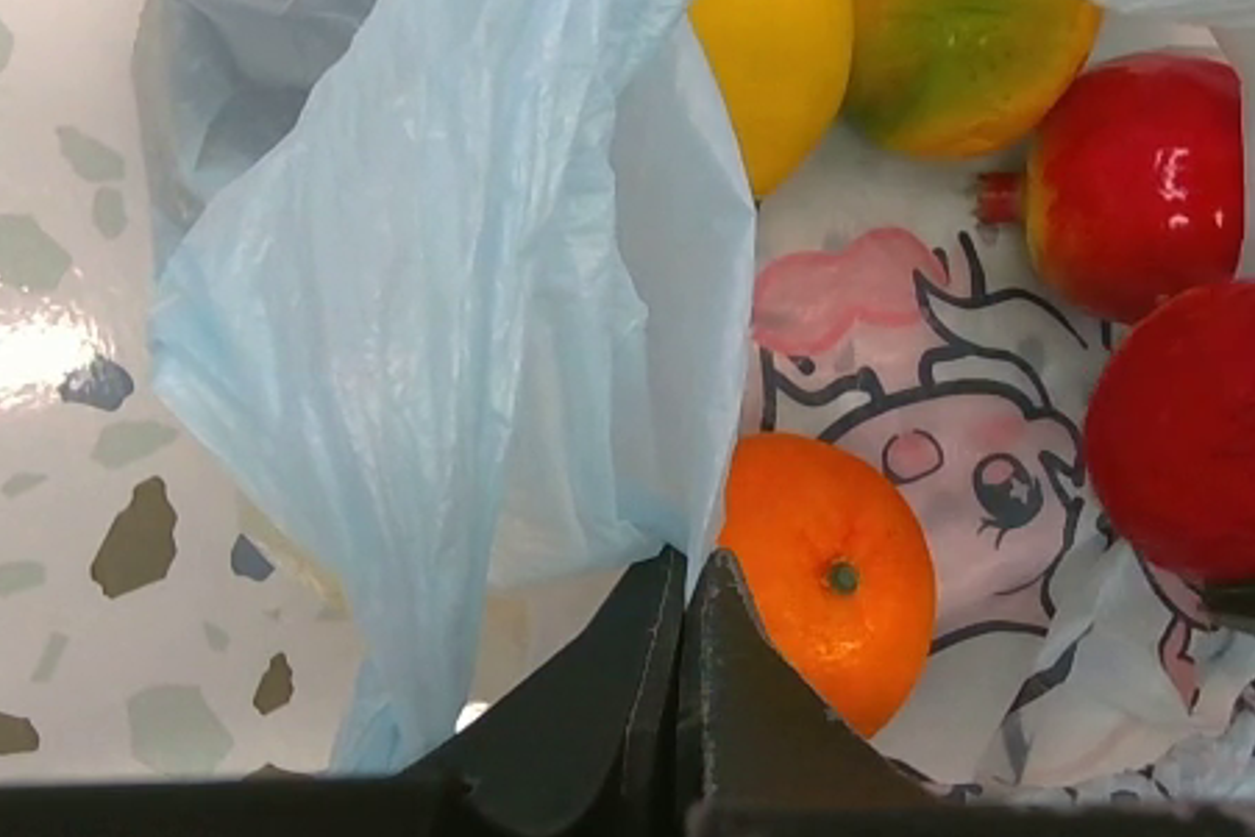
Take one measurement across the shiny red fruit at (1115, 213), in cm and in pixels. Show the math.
Physical span ~ 6.8 cm
Edge pixels: (1048, 281), (1239, 90)
Span in pixels = sqrt((1239 - 1048)**2 + (281 - 90)**2) = 270 px
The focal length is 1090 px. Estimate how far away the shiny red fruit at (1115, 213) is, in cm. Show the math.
Depth = focal length * physical span / span in pixels = 1090 * 6.8 / 270 = 27.5 cm
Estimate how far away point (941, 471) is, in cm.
31.6
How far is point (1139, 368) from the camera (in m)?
0.211
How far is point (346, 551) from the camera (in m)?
0.124
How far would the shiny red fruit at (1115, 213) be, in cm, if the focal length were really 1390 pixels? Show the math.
Depth = focal length * physical span / span in pixels = 1390 * 6.8 / 270 = 35.0 cm
